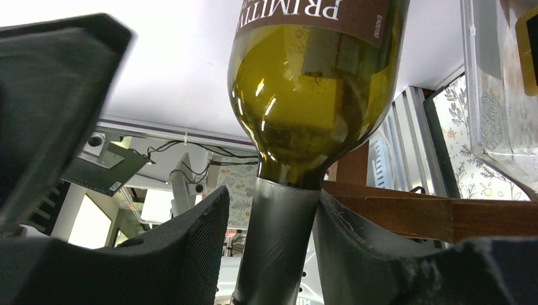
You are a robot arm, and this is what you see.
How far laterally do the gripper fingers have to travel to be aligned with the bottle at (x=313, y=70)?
Right by 0.015 m.
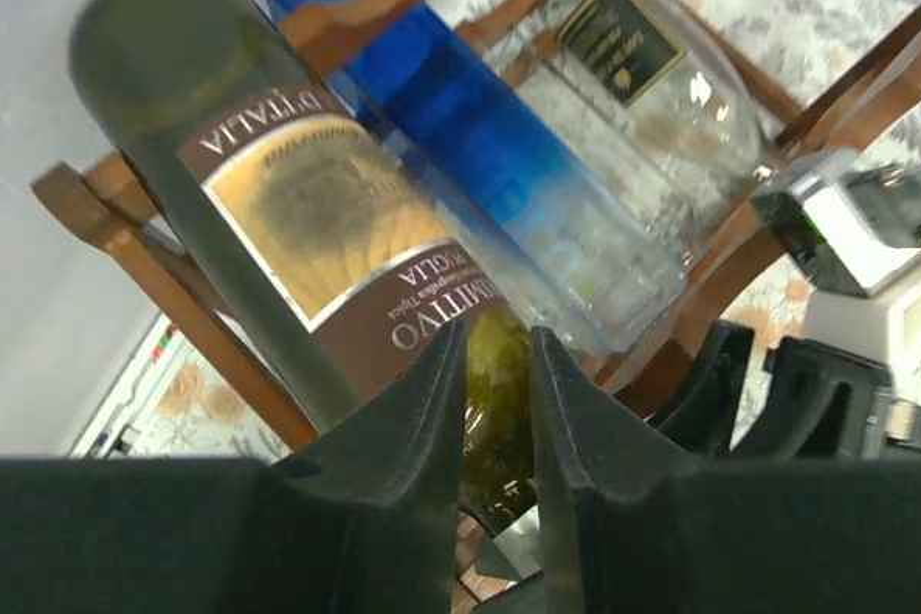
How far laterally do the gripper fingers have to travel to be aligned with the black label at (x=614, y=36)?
Right by 0.079 m.
